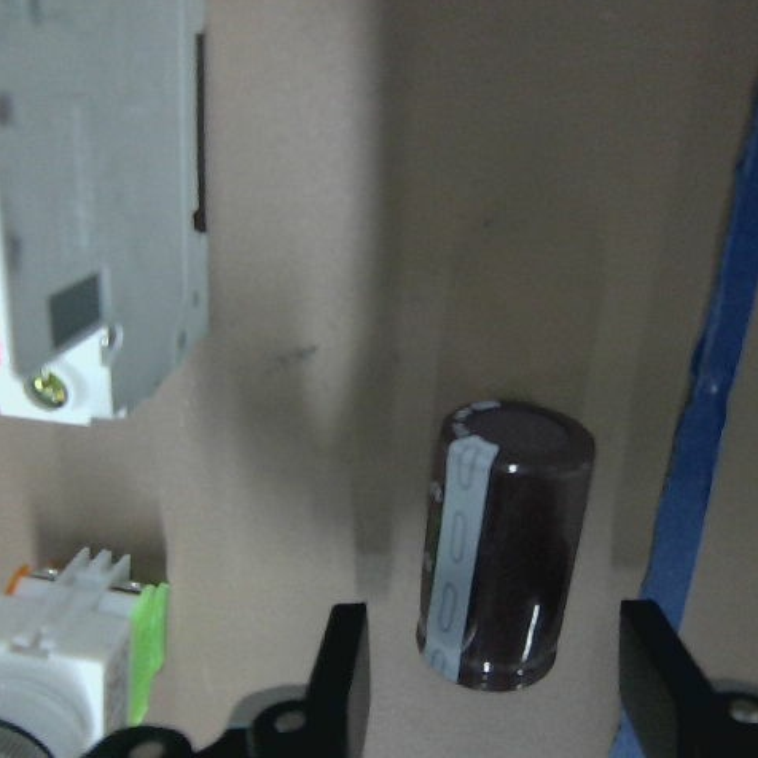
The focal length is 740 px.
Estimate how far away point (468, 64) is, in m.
0.131
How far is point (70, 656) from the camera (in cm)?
14.5
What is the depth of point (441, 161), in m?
0.138
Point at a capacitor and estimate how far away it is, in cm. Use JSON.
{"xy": [513, 462], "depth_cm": 13.3}
